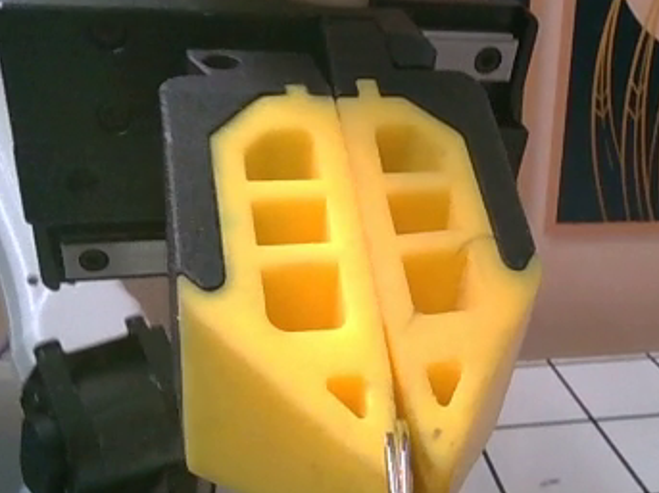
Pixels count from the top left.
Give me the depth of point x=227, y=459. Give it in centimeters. Around 10.4 centimeters.
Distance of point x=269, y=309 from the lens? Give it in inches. Point x=269, y=309 sits about 4.1 inches away.
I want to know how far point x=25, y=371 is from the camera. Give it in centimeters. Around 39.4 centimeters.
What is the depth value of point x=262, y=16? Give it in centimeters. Estimated at 13.2 centimeters.
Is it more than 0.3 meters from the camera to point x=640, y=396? yes
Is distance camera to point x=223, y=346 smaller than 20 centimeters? yes
